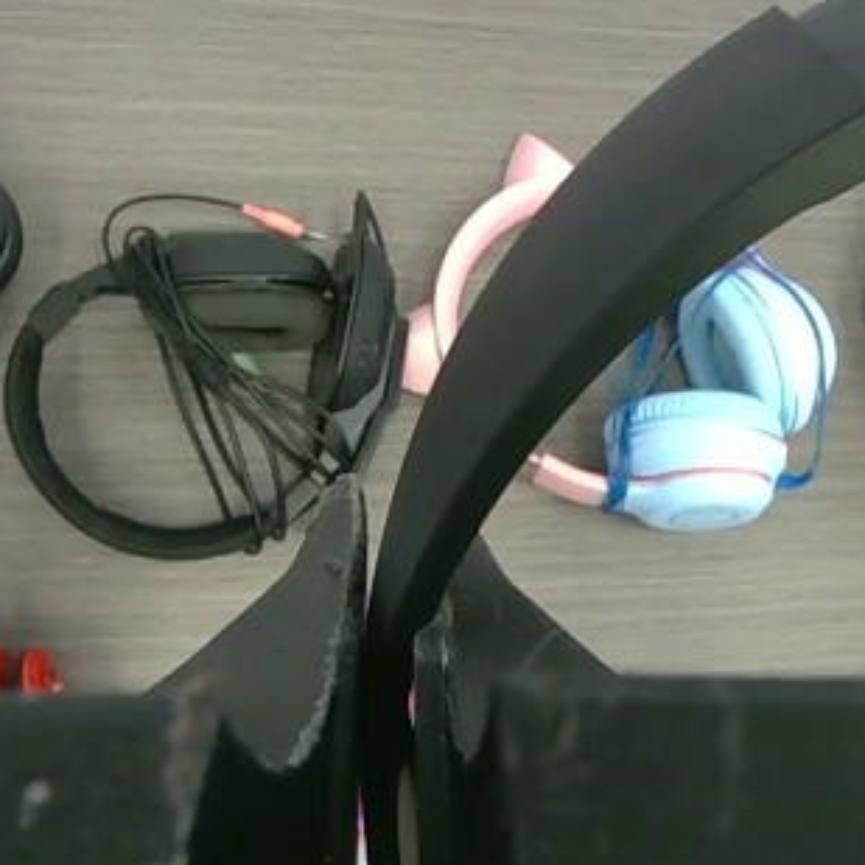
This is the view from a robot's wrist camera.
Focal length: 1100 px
Pushing the headband at x=779, y=121 to the earcup at x=706, y=452 moves it, in depth from the camera, farther
to get centred horizontally in the frame, the earcup at x=706, y=452 needs to go left.
To reach the horizontal middle of the picture, the headband at x=779, y=121 must slide left.
